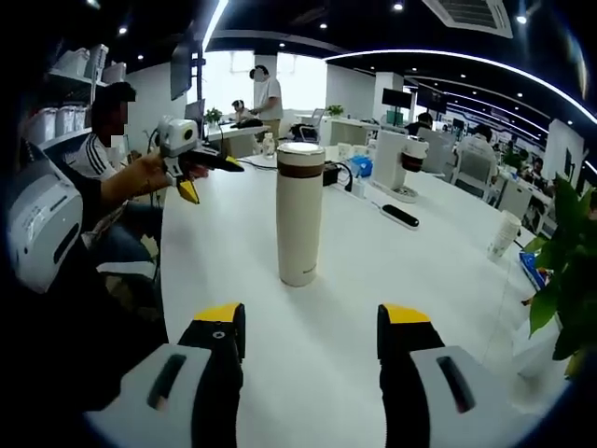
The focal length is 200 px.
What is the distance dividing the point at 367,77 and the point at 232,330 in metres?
7.158

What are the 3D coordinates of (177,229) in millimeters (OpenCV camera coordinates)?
(-356, 34, 446)

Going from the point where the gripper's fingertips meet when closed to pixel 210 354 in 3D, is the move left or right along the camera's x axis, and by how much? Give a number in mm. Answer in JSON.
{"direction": "left", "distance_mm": 49}

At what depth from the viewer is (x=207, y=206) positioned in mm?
550

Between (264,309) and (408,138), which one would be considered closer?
(264,309)

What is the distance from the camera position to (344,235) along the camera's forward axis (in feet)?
1.513

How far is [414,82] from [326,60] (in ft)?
10.001

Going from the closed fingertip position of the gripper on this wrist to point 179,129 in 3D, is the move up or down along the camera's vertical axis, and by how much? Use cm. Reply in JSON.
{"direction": "up", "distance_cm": 22.2}

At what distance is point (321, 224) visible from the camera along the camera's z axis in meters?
0.495

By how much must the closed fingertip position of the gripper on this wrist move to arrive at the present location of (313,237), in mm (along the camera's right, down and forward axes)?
(-4, -25, 161)

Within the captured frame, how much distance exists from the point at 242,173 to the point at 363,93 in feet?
20.604

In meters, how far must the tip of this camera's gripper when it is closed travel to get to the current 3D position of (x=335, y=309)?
0.192

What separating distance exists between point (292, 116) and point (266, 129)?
8.683 ft

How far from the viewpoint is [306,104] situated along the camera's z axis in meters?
4.721

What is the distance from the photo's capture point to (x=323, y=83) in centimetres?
466.5

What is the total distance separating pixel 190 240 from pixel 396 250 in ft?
1.607

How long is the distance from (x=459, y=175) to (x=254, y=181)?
218.1 cm

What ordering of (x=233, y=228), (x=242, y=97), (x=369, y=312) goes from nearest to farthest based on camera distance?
(x=369, y=312) < (x=233, y=228) < (x=242, y=97)

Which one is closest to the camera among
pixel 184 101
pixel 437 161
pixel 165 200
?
pixel 165 200

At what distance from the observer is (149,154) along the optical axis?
0.331m

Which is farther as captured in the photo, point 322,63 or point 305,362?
point 322,63

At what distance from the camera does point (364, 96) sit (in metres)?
5.401

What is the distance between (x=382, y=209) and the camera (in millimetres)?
549

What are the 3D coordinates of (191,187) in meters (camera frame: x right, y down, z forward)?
(-0.207, -0.052, 0.299)

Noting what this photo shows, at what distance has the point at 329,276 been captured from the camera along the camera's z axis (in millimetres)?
352

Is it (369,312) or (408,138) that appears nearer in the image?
(369,312)

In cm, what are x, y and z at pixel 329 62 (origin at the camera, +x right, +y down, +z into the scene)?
(59.3, -448.2, 438.1)
